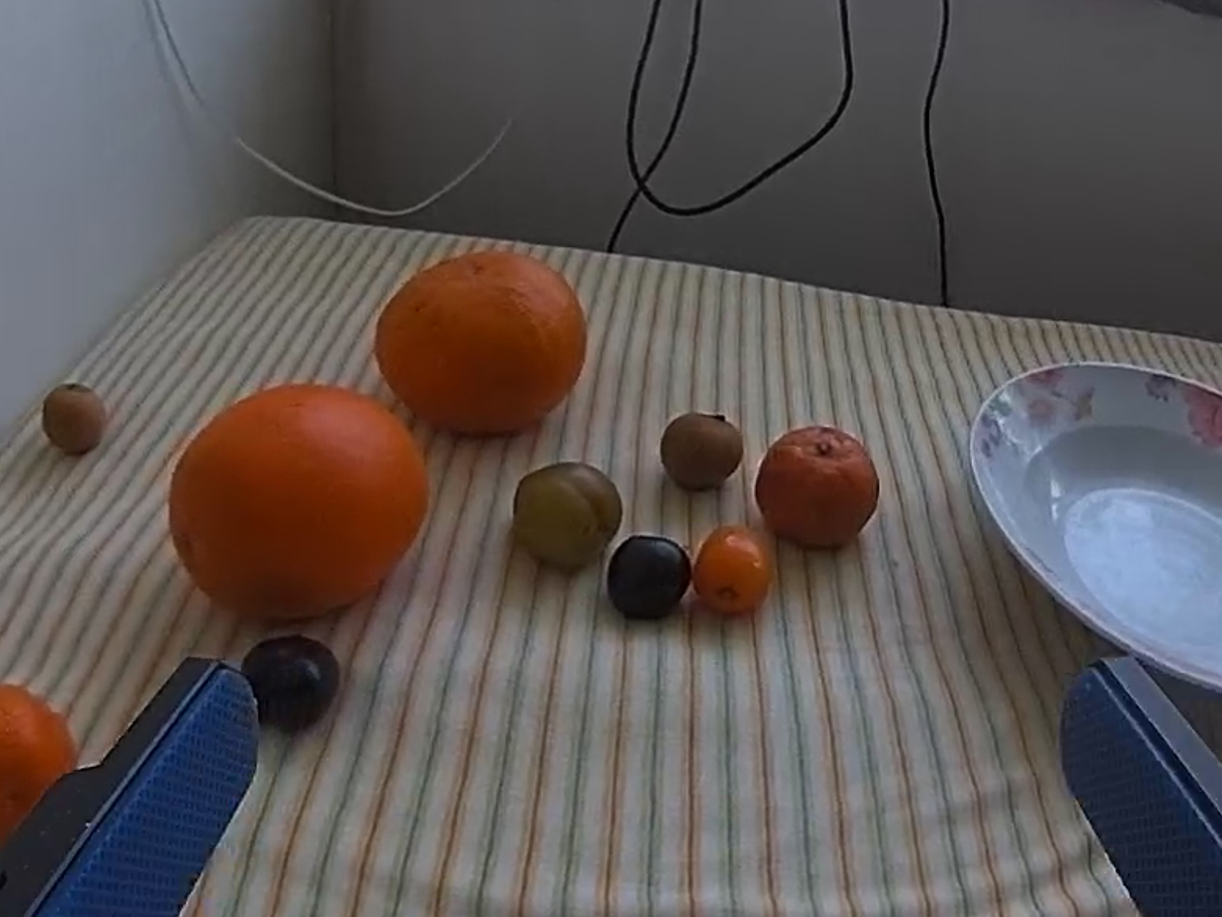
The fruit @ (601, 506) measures 3.3 centimetres across.
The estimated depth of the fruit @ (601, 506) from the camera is 28.7 centimetres.
